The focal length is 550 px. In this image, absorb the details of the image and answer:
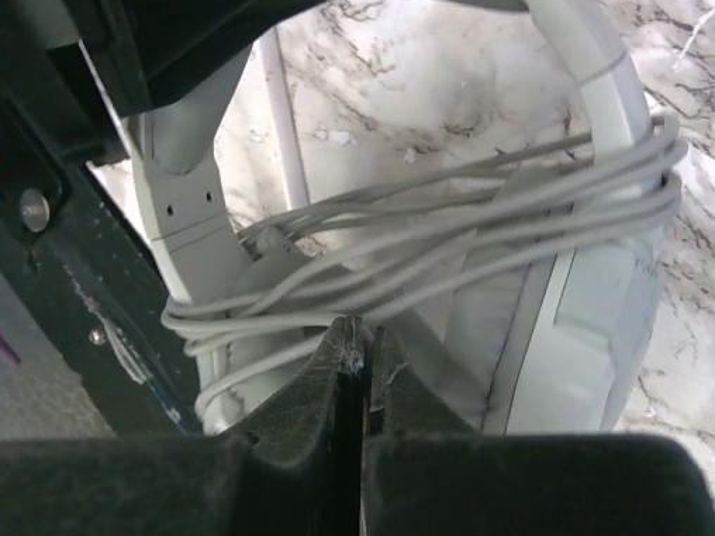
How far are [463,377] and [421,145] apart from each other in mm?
157

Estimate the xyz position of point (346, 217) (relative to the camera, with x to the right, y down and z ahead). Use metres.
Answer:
(-0.004, -0.023, 0.257)

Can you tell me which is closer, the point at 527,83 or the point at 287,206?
the point at 527,83

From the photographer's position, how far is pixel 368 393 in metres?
0.095

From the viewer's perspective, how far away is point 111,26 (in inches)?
4.64

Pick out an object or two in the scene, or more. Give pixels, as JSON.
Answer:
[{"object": "cord", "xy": [437, 225]}]

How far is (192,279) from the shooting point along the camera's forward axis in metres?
0.213

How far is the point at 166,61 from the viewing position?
0.151m

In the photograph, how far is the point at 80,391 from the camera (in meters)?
0.435

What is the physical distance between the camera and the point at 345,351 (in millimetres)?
119

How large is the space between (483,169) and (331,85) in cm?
9.6

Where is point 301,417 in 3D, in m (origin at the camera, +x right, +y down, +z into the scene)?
(-0.008, 0.023, 0.084)

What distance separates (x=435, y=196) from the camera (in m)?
0.265

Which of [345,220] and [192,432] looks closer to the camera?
[345,220]

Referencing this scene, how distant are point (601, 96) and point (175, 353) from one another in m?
0.328

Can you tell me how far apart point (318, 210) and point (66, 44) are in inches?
5.33

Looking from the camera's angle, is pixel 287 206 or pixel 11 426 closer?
pixel 287 206

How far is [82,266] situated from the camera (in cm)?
40.8
